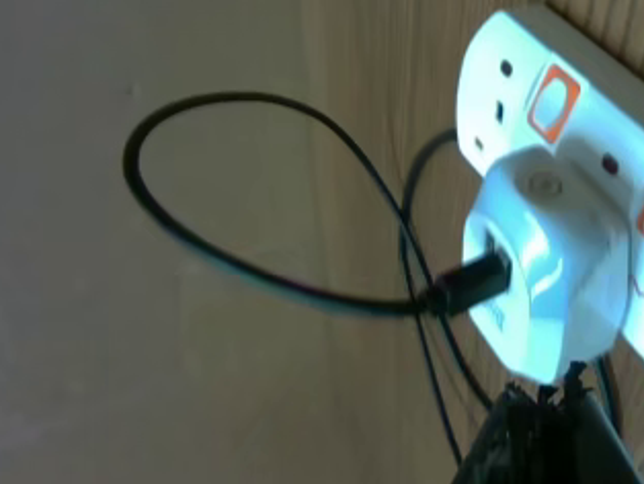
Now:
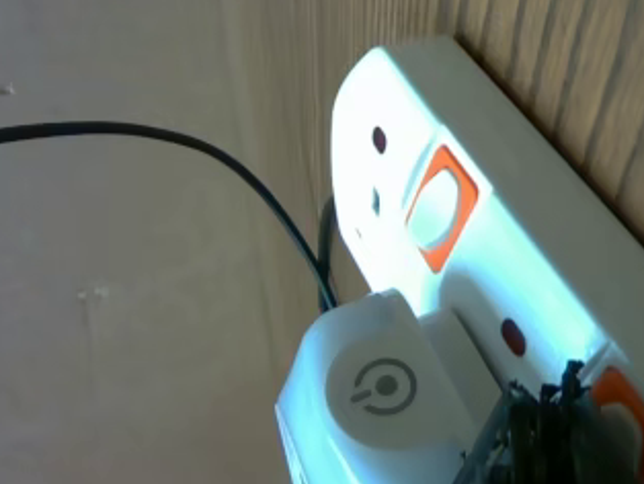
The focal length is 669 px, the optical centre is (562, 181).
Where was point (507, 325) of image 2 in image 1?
[606, 157]
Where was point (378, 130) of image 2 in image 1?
[505, 61]
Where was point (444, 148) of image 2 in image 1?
[554, 66]
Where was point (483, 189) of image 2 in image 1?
[583, 86]
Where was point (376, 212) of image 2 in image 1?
[498, 118]
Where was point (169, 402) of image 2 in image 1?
[238, 374]
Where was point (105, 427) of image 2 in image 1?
[185, 397]
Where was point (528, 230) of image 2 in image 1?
[614, 103]
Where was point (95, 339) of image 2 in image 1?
[183, 311]
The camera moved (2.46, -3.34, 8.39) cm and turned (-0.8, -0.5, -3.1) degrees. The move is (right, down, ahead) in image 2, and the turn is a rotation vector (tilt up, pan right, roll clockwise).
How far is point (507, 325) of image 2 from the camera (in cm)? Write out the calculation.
Same point in image 1: (606, 157)
Lens distortion: small
Without the rotation = (606, 157) rotated by (0.8, 0.5, 3.1) degrees = (613, 150)
Parallax in y = 150 − 325 = -175 px
Pixels from centre = 150 − 181 = -31 px
Depth = (focal length × move down − pixels from centre × move ahead) ÷ parallax = (669 × (-3.34) − (-31) × 8.39) ÷ (-175) = (-2234.46 − (-260.09)) ÷ (-175) = -1974.37 ÷ (-175) = 11.3 cm
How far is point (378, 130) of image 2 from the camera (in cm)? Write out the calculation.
Same point in image 1: (505, 61)
Lens distortion: small
Without the rotation = (505, 61) rotated by (0.8, 0.5, 3.1) degrees = (518, 49)
Parallax in x = 518 − 378 = 140 px
Pixels from centre = 518 − 562 = -44 px
Depth = (focal length × move right − pixels from centre × move ahead) ÷ parallax = (669 × 2.46 − (-44) × 8.39) ÷ 140 = (1645.74 − (-369.16)) ÷ 140 = 2014.9 ÷ 140 = 14.4 cm
